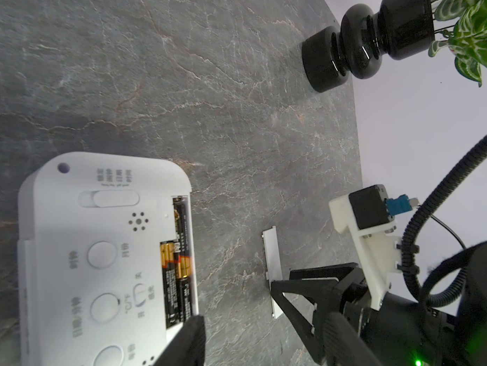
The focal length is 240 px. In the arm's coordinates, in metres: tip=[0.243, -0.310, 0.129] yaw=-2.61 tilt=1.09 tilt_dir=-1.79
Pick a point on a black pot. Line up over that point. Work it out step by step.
Black pot: pixel (396, 32)
Where the gripper would land: (168, 307)
Gap right in the picture ≈ 0.250 m
Gap up in the picture ≈ 0.307 m
Picture right, in the arm's axes = (cos(yaw), sin(yaw)) = (cos(-2.61), sin(-2.61)) = (-0.862, -0.507)
Picture up, in the arm's axes = (-sin(yaw), cos(yaw)) = (0.507, -0.862)
Move = gap right × picture right + gap up × picture up = 0.250 × (-0.862, -0.507) + 0.307 × (0.507, -0.862) = (-0.060, -0.391) m
Target = tip + move = (0.243, -0.310) + (-0.060, -0.391) = (0.183, -0.701) m
Length of the move = √((-0.060)² + (-0.391)²) = 0.396 m
Lined up already (within 0.02 m)? 0.396 ≥ 0.02, so no
